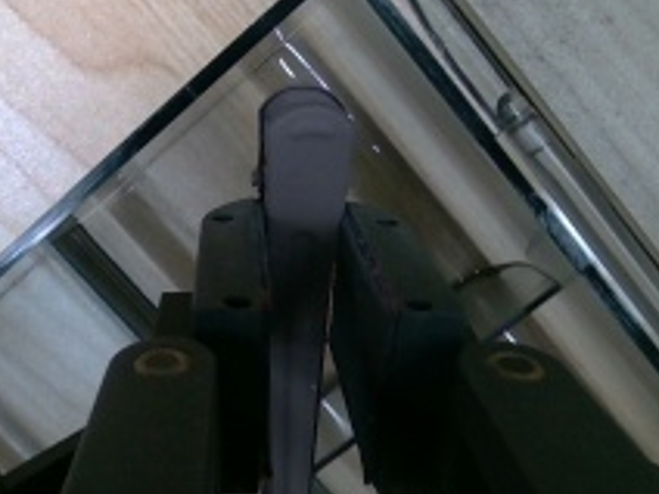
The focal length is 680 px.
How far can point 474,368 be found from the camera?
0.073 metres

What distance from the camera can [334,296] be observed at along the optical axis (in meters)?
0.101

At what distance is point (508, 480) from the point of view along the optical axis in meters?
0.061

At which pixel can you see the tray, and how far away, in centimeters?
(54, 315), 13.5 centimeters

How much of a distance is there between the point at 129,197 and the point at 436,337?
77 mm

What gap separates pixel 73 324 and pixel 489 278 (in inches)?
3.38

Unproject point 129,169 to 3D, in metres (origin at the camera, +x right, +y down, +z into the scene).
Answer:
(-0.040, -0.015, 0.129)

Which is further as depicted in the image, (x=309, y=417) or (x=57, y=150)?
(x=57, y=150)

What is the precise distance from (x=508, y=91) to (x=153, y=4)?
6.9 centimetres

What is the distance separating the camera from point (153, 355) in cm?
7.1

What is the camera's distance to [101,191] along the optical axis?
130 millimetres

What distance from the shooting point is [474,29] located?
0.130 m

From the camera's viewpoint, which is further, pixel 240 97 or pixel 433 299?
pixel 240 97

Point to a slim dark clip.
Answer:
(299, 237)

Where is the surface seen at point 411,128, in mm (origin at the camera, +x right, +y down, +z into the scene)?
(15, -23, 133)

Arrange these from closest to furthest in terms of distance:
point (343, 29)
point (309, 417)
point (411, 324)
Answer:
point (411, 324), point (309, 417), point (343, 29)

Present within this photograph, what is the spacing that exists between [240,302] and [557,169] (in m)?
0.084

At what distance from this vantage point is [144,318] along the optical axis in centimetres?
13.7

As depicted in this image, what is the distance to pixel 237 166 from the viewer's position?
0.131 m
